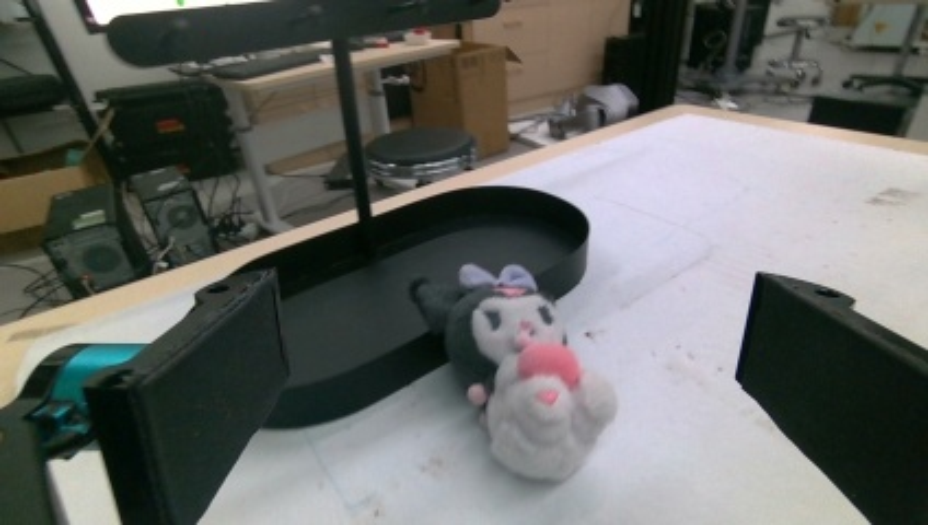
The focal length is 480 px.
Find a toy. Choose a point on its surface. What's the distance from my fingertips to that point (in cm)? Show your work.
Where the fingertips would meet: pixel (504, 294), depth ≈ 11.4 cm
Toy: pixel (524, 368), depth ≈ 20.5 cm
Forward = object depth − fingertip depth = 20.5 − 11.4 = 9.1 cm
Right of the fingertips ≈ 1.6 cm
Down from the fingertips ≈ 3.8 cm
Straight-line distance = √(forward² + right² + down²) = √(9.1² + 1.6² + 3.8²) = 10.0 cm
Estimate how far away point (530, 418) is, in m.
0.187
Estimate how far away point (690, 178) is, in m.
0.494
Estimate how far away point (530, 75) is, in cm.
281.6
